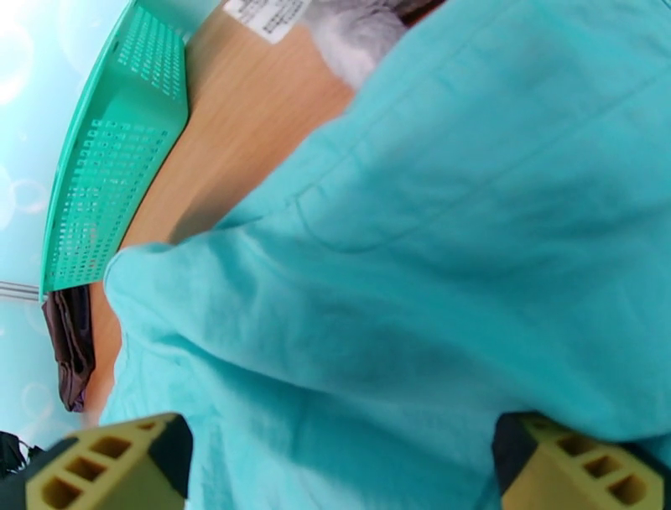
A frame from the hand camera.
1. Give the depth of the spot at pixel (86,411) relative to the camera. Answer in mm. A rough figure will do.
Roughly 511 mm.
2. how far away is the spot at pixel (83,106) from the camera in this shot
Answer in mm. A rough figure will do.
Roughly 173 mm.
3. Tell me the distance between the spot at pixel (119,96) and the spot at pixel (83,106). Answer in mm. A rough figure will do.
Roughly 32 mm.
4. how far between the spot at pixel (430,208) and the spot at pixel (86,411)
Answer in mm. A rough figure will do.
Roughly 759 mm.
5. What's the camera depth reading for the spot at pixel (430,208) (mm)? A rough figure will do.
Roughly 101 mm.
6. please estimate depth for the spot at pixel (503,206)
Answer in mm. A rough figure will do.
Roughly 88 mm.
